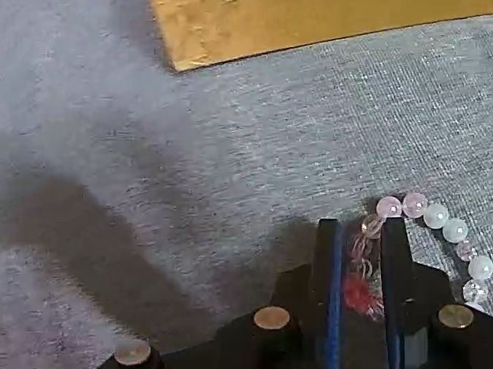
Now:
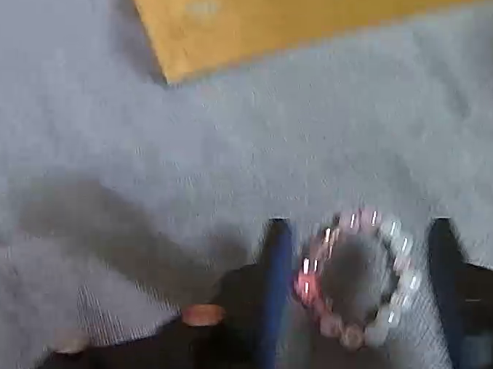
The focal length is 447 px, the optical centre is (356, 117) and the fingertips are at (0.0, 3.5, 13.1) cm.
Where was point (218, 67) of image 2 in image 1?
[238, 58]
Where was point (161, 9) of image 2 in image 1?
out of view
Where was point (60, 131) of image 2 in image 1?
[49, 116]
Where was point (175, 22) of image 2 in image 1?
out of view
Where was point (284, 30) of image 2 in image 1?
[319, 20]
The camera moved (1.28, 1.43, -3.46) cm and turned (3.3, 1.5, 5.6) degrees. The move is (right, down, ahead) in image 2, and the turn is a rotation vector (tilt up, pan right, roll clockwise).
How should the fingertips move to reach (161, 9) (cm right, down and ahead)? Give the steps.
Same point in image 1: out of view, so can't triangulate
Depth by eye ≈ 17.0 cm
Right of the camera ≈ -8.1 cm
Down from the camera ≈ -4.5 cm
Offset = (right, down, depth) − fingertips = (-8.1, -4.5, 17.0) − (0.0, 3.5, 13.1) = (-8.1, -8.0, 3.9) cm
If I closed now, would that point be between the fingertips? no
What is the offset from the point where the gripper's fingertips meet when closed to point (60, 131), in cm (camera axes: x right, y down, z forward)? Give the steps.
Same point in image 1: (49, 116)
Lens distortion: noticeable, but triangulation still works here
With the camera's turn undone = (49, 116) rotated by (-3.3, -1.5, -5.6) degrees = (33, 173)
Parallax in y = 173 − 131 = 42 px
Pixels from centre = 173 − 117 = 56 px
Depth = (focal length × move down − pixels from centre × move ahead) / parallax = (447 × 1.43 − 56 × (-3.46)) / 42 = (639.21 − (-193.76)) / 42 = 832.97 / 42 = 19.8 cm
Right of the camera ≈ -15.5 cm
Down from the camera ≈ 0.7 cm
Offset = (right, down, depth) − fingertips = (-15.5, 0.7, 19.8) − (0.0, 3.5, 13.1) = (-15.5, -2.8, 6.7) cm
If I closed now, would that point be between the fingertips? no
